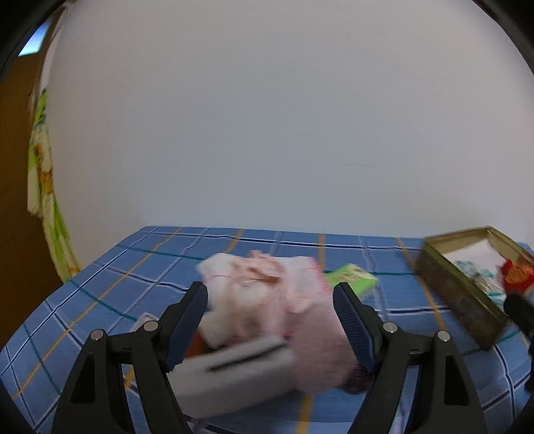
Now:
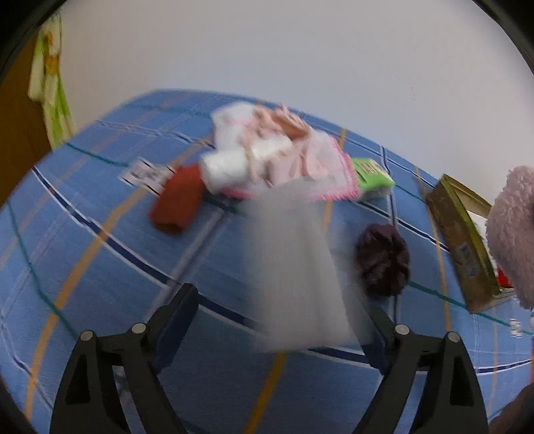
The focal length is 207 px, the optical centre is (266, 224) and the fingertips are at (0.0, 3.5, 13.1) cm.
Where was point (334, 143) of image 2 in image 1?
[313, 264]
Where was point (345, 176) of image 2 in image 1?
[326, 297]
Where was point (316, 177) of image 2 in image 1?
[299, 310]
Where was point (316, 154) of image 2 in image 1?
[295, 288]
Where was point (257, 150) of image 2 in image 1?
[240, 305]
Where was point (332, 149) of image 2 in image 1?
[309, 274]
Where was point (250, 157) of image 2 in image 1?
[235, 313]
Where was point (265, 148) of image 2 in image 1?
[247, 300]
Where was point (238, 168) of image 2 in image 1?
[226, 328]
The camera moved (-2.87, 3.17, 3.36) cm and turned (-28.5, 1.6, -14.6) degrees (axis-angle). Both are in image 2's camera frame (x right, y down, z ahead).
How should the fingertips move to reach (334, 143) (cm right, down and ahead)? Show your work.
Match in image 1: (313, 264)
Lens distortion: too large to triangulate
Depth by eye ≈ 22.0 cm
Right of the camera ≈ 8.1 cm
Down from the camera ≈ -9.5 cm
From the fingertips = (right, down, depth) − fingertips = (8.1, -9.5, 22.0) − (0.0, 3.5, 13.1) = (8.1, -13.0, 8.9) cm
Is that point where the fingertips would close? no
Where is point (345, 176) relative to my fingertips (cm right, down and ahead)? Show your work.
Match in image 1: (326, 297)
Lens distortion: too large to triangulate
Depth by eye ≈ 18.6 cm
Right of the camera ≈ 7.7 cm
Down from the camera ≈ -4.7 cm
From the fingertips = (right, down, depth) − fingertips = (7.7, -4.7, 18.6) − (0.0, 3.5, 13.1) = (7.7, -8.2, 5.5) cm
Is that point where the fingertips would close? no
